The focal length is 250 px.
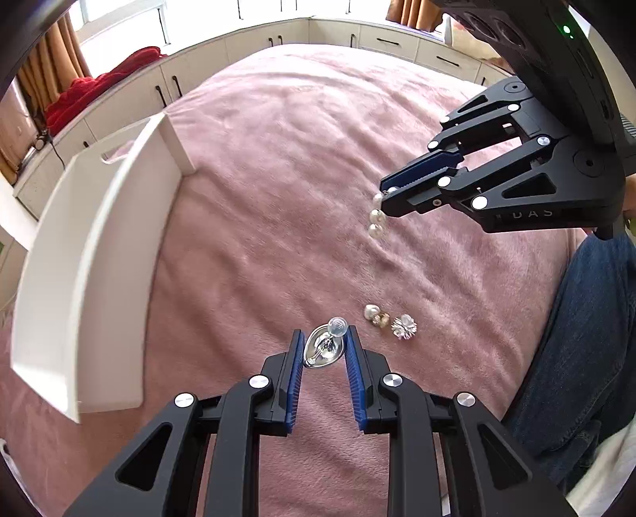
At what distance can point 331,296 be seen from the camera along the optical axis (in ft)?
0.674

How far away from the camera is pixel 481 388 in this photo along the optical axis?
0.161 m

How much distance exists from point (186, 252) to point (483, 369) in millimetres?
303

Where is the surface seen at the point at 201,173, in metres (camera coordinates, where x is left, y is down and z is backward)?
(0.149, -0.128, -0.262)

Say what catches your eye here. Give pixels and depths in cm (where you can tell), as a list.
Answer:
- white open box (80, 255)
- pink blanket (278, 199): 24.3 cm
- silver teardrop earring (324, 345): 11.6 cm

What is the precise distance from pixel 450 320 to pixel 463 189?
133mm

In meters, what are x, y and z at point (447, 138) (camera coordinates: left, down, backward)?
(-0.078, -0.084, -0.118)

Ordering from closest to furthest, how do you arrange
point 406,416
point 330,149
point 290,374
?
1. point 406,416
2. point 290,374
3. point 330,149

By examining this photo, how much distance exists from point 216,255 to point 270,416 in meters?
0.185

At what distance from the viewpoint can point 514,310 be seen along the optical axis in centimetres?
17.8

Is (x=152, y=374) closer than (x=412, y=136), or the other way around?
(x=152, y=374)

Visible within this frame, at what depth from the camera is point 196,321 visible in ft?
0.640

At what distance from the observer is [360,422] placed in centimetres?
6.8

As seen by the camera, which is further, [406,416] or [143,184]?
[143,184]

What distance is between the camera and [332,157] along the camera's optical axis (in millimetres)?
266

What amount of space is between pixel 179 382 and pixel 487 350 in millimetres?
274

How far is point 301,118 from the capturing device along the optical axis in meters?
0.300

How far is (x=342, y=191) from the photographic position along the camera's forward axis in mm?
246
